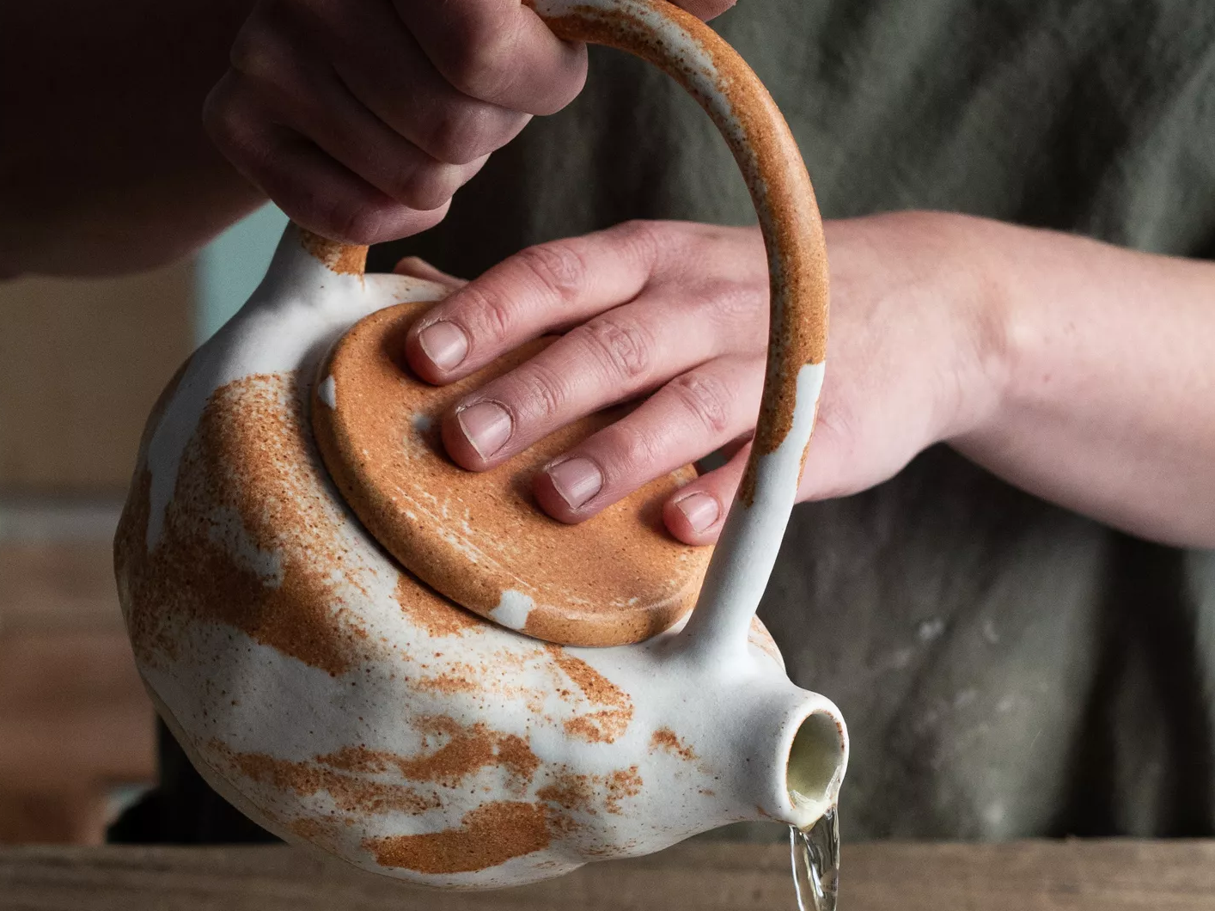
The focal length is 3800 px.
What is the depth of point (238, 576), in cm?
83.6
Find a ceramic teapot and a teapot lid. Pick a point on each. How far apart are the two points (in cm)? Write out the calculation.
Ceramic teapot: pixel (458, 584), depth ≈ 82.6 cm
Teapot lid: pixel (494, 504), depth ≈ 84.8 cm
Gap in the image plane ≈ 2.1 cm
Depth gap = 84.8 − 82.6 = 2.2 cm
Straight-line distance = √(gap in the image plane² + depth gap²) = √(2.1² + 2.2²) = 3.0 cm
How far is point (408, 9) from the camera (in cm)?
84.3
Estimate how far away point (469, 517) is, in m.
0.839
